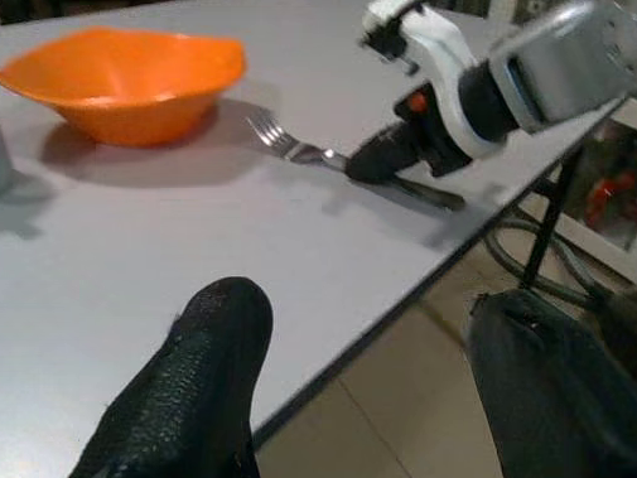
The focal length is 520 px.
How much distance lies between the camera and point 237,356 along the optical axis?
76 mm

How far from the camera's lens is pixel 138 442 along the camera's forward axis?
0.189ft

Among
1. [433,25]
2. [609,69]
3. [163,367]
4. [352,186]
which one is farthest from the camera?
[352,186]

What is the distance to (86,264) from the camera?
0.294 metres

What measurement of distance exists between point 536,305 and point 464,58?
25.5cm

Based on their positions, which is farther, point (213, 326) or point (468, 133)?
point (468, 133)

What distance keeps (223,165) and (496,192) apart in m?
0.209

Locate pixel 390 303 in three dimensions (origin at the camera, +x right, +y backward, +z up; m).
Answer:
(0.040, -0.283, -0.036)

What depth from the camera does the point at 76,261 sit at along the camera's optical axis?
295 millimetres

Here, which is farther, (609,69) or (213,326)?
(609,69)

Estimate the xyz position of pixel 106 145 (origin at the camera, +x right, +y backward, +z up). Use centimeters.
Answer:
(-17.0, -41.3, 7.4)

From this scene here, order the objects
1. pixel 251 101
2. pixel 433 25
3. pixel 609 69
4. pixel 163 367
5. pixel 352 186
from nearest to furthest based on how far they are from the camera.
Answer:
pixel 163 367 → pixel 609 69 → pixel 433 25 → pixel 352 186 → pixel 251 101

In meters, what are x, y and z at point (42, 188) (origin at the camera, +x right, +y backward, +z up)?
(-0.192, -0.357, 0.035)

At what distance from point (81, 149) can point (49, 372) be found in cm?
22.9

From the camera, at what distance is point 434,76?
0.300 meters

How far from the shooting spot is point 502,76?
27.8 centimetres

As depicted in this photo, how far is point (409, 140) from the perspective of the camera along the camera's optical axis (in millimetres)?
334

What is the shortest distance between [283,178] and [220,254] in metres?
0.100

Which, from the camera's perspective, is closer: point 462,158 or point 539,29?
point 539,29

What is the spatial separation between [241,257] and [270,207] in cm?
5.9

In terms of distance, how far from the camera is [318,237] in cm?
32.7

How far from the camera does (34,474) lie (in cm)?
18.9

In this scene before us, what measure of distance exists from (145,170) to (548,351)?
0.358 metres
